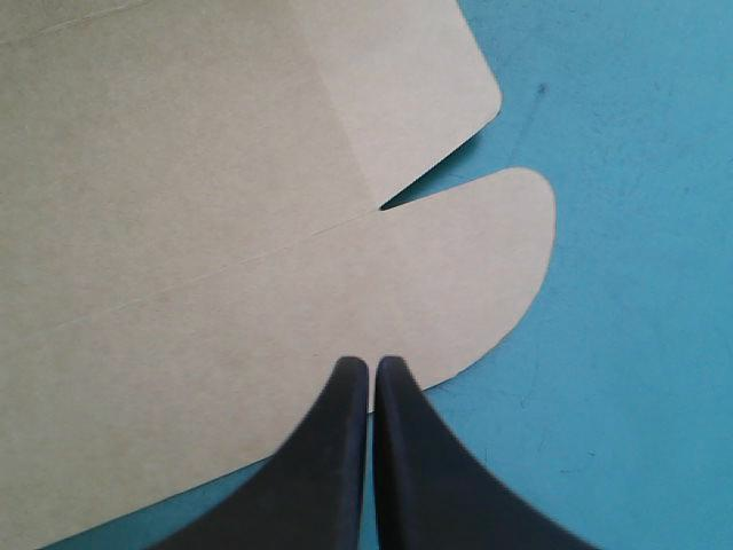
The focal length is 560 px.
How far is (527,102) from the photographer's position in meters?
0.37

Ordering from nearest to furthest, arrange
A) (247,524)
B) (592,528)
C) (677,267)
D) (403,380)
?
1. (247,524)
2. (403,380)
3. (592,528)
4. (677,267)

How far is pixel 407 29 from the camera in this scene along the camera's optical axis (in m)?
0.39

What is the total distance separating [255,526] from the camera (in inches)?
2.47

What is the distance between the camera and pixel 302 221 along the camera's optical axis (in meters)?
0.33

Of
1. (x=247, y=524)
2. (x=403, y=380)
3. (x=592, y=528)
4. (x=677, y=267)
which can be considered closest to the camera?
(x=247, y=524)

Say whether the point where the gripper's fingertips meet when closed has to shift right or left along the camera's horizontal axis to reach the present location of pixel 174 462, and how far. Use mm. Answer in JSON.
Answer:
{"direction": "left", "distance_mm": 95}

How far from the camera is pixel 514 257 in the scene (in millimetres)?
336

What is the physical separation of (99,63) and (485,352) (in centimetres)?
28.9

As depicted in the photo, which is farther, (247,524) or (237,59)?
(237,59)

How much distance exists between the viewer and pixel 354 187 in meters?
0.34

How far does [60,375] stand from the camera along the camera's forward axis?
11.33 inches

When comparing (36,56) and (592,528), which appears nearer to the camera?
(592,528)

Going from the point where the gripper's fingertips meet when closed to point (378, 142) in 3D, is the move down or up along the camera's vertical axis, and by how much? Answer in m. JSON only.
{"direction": "up", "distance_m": 0.098}

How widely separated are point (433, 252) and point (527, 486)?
133mm

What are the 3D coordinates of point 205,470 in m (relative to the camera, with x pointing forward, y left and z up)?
(0.280, 0.078, -0.109)

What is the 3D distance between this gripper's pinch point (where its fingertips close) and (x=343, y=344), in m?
0.19

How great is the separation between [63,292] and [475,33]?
0.995 ft

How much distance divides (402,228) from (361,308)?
0.06 metres

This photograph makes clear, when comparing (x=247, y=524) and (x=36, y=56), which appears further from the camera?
(x=36, y=56)

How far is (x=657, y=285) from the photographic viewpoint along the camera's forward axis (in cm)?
34.0

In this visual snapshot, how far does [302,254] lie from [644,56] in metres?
0.28

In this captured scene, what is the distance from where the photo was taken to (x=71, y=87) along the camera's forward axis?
0.34 meters

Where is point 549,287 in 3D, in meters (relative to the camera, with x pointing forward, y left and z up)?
(0.332, -0.108, -0.023)

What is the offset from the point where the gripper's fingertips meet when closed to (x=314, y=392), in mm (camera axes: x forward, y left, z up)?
(175, 28, -44)

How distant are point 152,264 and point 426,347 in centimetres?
15.7

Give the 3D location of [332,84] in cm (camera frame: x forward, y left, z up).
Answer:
(36.4, 2.1, 10.5)
